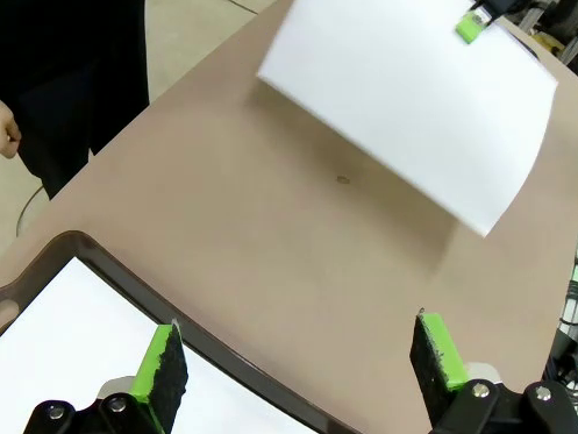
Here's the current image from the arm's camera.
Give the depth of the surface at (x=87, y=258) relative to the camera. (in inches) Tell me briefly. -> Depth: 15.0 inches.
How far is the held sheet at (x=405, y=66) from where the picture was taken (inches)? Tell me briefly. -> Roughly 14.2 inches.
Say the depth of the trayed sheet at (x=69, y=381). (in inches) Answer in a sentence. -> The camera is 13.3 inches from the trayed sheet at (x=69, y=381).
